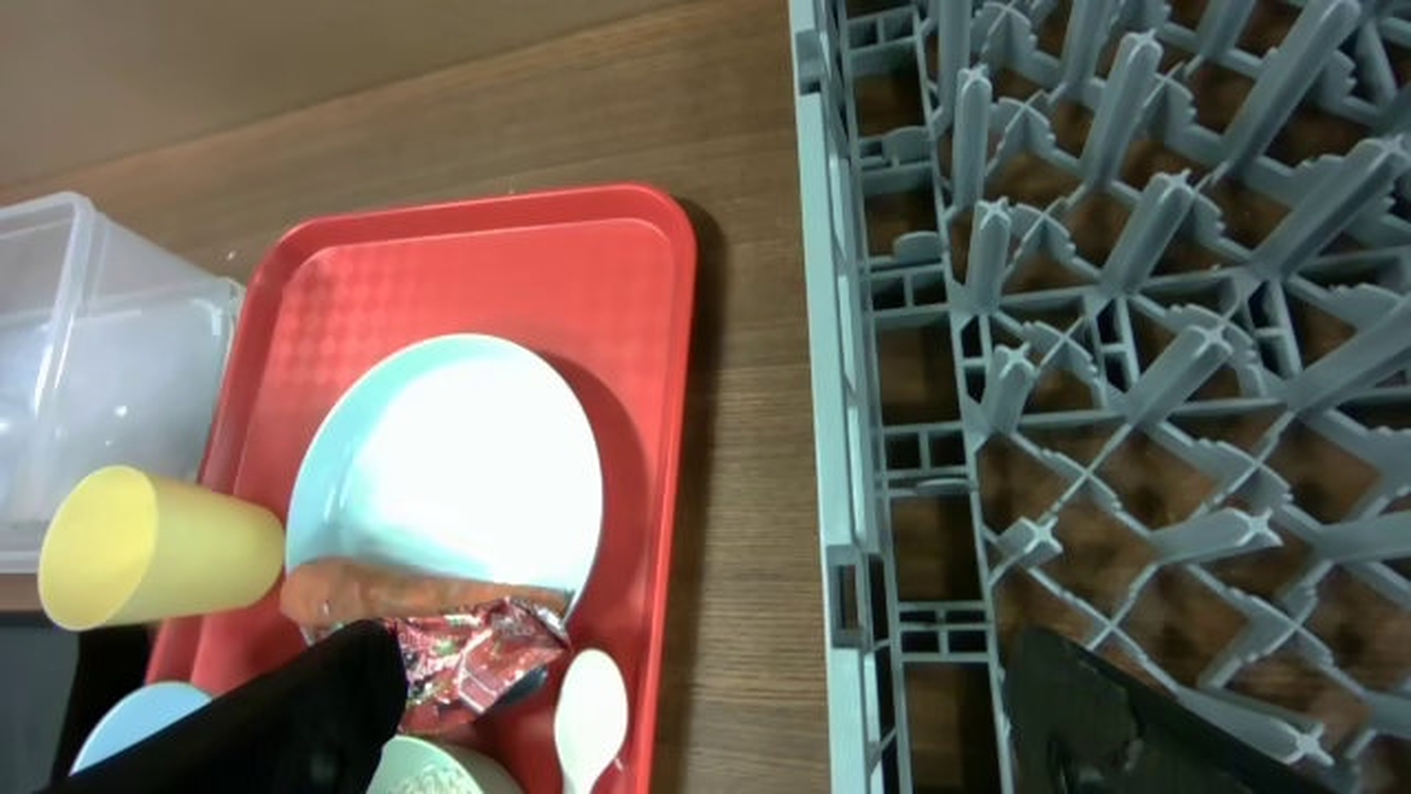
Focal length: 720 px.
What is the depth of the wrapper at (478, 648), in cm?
30.7
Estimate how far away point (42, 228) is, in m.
0.41
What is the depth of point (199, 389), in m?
0.44
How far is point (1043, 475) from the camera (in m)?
0.29
